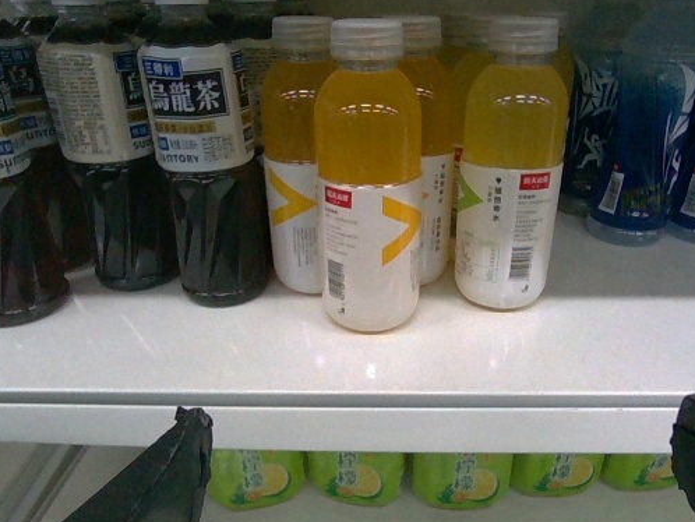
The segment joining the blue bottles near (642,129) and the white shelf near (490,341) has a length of 9 inches.
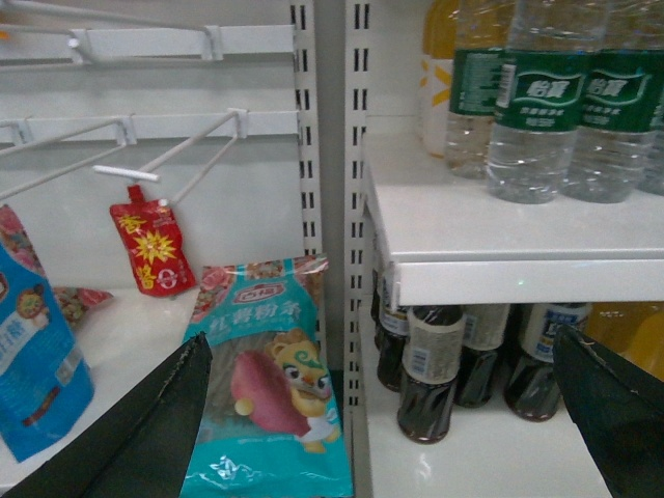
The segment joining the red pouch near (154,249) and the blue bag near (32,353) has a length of 10 inches.
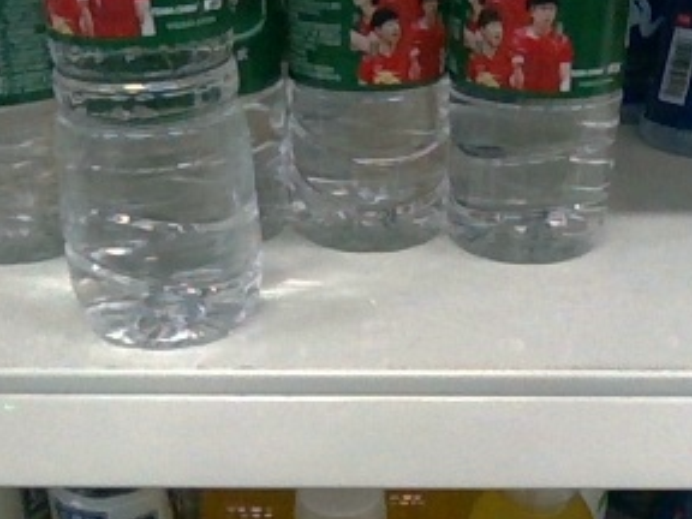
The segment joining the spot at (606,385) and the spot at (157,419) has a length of 5 inches.
